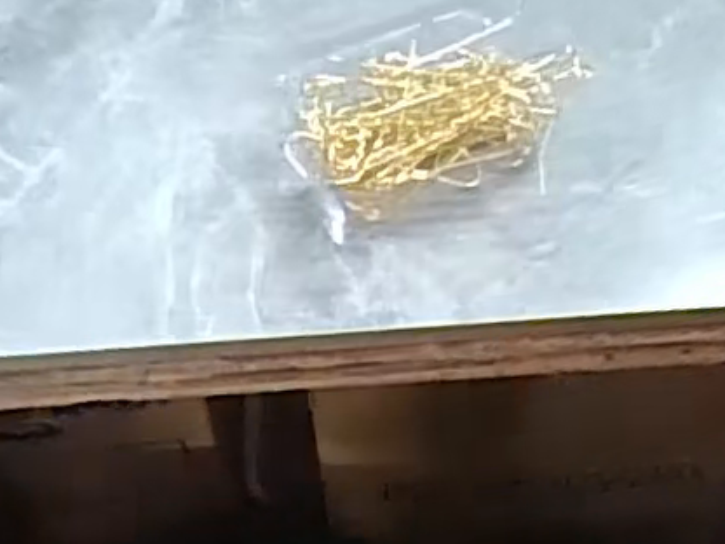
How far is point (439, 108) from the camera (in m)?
0.322
